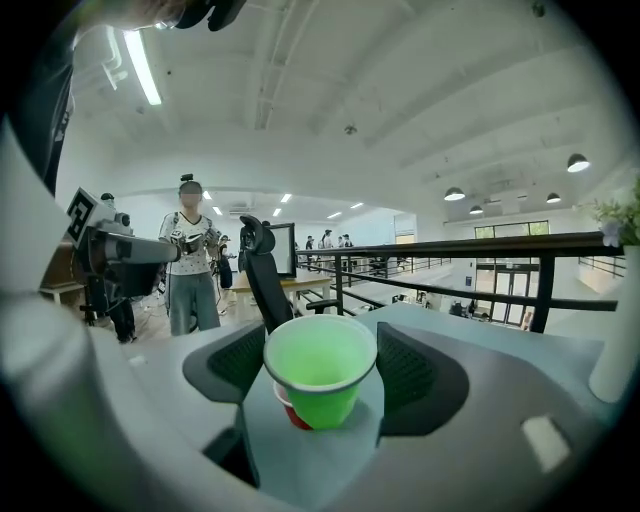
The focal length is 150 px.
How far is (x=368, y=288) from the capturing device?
346.4 centimetres

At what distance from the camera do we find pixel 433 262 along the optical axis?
5.247m

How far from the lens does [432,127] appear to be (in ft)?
7.807

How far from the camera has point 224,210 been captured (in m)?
5.394

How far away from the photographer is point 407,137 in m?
2.872

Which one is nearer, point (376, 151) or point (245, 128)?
point (245, 128)

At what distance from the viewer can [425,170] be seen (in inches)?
153.55

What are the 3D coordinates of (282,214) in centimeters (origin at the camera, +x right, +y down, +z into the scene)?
(-138.9, -133.7, 537.8)

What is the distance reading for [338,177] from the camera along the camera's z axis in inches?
129.49

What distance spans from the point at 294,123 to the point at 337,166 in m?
1.325

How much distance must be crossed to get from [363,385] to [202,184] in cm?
321.4

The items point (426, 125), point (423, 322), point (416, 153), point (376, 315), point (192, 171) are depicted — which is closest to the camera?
point (423, 322)

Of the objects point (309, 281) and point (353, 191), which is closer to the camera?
point (309, 281)

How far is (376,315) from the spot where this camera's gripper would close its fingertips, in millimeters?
520

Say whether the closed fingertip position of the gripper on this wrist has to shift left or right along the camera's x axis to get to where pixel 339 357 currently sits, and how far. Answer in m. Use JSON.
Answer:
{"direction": "right", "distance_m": 0.019}

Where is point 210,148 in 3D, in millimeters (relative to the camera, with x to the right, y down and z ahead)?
(-2031, -1896, 2116)

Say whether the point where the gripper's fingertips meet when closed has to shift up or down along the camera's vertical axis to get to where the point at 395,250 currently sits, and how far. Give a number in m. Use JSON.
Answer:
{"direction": "up", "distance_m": 0.056}

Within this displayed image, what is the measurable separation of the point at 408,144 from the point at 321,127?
2288 millimetres

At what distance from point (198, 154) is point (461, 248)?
366.0cm

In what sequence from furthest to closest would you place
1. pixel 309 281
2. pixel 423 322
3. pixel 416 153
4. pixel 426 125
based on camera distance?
pixel 416 153
pixel 426 125
pixel 309 281
pixel 423 322

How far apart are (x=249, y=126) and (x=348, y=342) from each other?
361.1 centimetres

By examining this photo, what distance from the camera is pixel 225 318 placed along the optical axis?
211.2 centimetres

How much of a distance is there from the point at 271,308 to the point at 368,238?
5.543m

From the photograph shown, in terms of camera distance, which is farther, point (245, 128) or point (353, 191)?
point (353, 191)

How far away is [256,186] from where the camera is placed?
2.575 metres

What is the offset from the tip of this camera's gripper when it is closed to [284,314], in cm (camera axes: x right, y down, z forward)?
(-15.7, 23.8, 54.6)

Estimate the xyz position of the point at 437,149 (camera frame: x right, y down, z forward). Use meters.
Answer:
(3.111, -2.699, 2.976)
